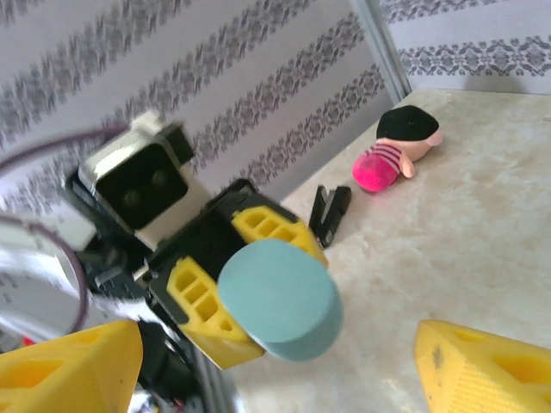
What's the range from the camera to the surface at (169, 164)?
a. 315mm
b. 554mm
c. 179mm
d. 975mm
c
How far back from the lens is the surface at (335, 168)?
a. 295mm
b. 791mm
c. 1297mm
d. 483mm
b
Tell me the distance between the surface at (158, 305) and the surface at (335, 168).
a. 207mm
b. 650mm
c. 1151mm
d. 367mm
b
